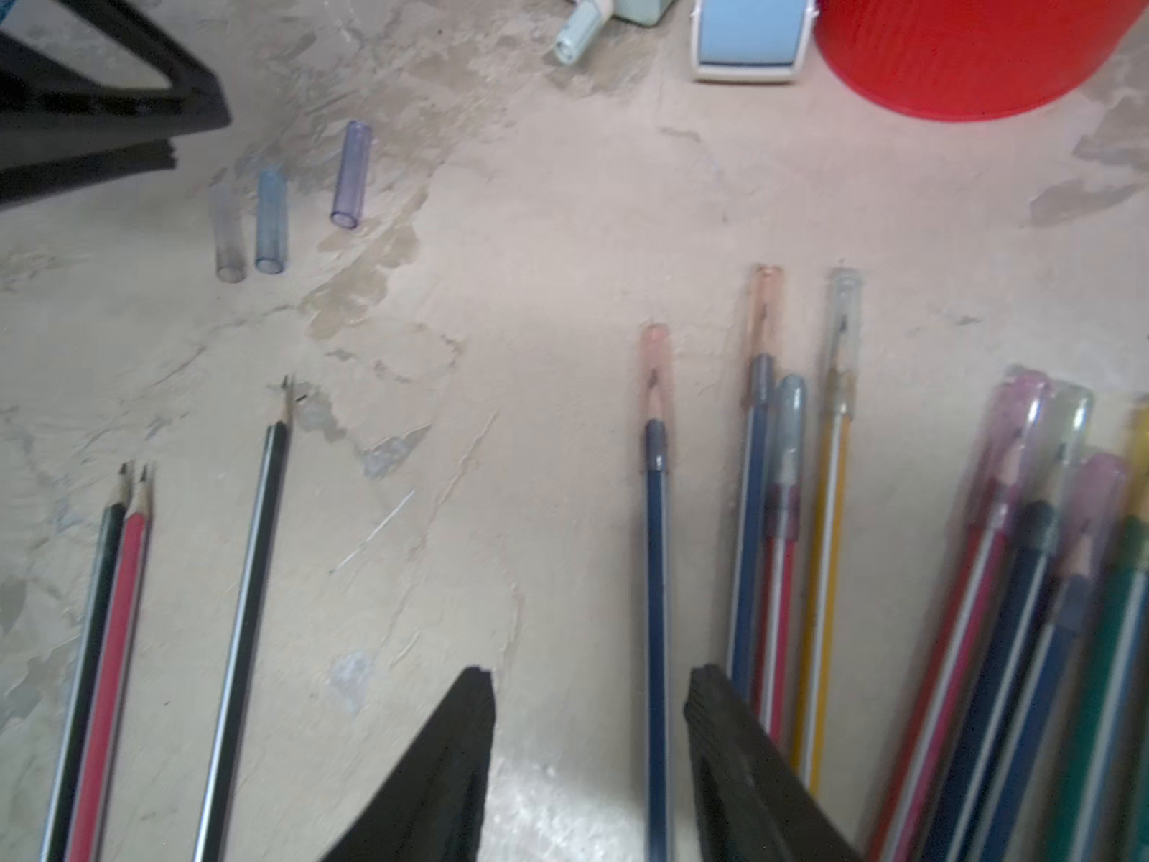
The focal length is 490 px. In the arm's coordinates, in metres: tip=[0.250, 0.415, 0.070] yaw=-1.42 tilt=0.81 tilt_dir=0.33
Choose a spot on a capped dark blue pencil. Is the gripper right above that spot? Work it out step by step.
Capped dark blue pencil: at (656, 597)
Going straight down, the gripper lands at: (626, 669)
Error right in the image ≈ 0.010 m
Error up in the image ≈ 0.019 m
Image right, in the arm's axes = (cos(yaw), sin(yaw)) = (cos(-1.42), sin(-1.42)) = (0.150, -0.989)
Image up, in the arm's axes = (-sin(yaw), cos(yaw)) = (0.989, 0.150)
Move = error right · image right + error up · image up = 0.010 · (0.150, -0.989) + 0.019 · (0.989, 0.150) = (0.020, -0.007) m
Target = tip + move = (0.250, 0.415) + (0.020, -0.007) = (0.270, 0.408) m
Length of the move = √(0.020² + (-0.007)²) = 0.021 m
Lined up (within 0.02 m)? 0.021 ≥ 0.02, so no
